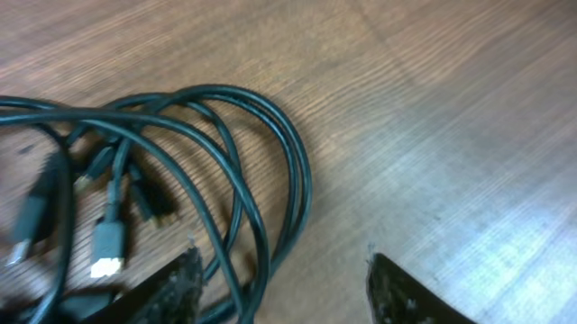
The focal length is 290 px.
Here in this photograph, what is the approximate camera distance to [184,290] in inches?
3.12

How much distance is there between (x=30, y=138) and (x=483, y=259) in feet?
0.89

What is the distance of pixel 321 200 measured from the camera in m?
0.17

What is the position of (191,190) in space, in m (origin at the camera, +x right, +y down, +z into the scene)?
(-0.048, 0.014, 0.145)

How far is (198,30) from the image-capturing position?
18.4cm

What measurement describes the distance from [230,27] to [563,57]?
254 millimetres

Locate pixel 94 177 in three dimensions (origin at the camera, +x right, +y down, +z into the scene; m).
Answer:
(-0.097, 0.007, 0.145)

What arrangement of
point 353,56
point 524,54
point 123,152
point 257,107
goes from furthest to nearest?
point 524,54
point 353,56
point 257,107
point 123,152

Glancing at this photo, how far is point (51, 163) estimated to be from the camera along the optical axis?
144 mm

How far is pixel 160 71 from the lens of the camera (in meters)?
0.17

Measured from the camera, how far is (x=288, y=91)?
0.603 feet

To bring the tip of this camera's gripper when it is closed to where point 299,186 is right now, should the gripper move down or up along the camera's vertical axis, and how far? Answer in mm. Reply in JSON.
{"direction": "up", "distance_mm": 20}

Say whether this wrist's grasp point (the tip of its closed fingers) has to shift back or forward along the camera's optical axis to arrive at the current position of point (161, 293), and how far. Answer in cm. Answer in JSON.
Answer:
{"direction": "back", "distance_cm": 2.9}

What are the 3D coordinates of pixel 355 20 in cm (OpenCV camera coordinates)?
(4.7, -10.0, 20.4)

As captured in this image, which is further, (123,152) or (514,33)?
(514,33)

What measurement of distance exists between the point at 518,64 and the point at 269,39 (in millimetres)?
187

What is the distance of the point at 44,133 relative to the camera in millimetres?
149

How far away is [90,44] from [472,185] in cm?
25.2

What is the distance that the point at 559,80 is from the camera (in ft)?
0.72

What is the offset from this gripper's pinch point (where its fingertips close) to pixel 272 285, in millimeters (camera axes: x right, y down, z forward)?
(-8, 32, 62)

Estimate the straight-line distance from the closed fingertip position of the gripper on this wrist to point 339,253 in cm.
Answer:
7.9

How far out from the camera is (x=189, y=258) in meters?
0.08

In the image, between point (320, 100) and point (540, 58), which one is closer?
point (320, 100)

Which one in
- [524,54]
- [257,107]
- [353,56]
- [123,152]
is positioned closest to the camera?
[123,152]

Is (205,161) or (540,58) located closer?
(205,161)

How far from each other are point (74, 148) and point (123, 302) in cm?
13.1

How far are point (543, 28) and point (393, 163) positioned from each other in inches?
7.01
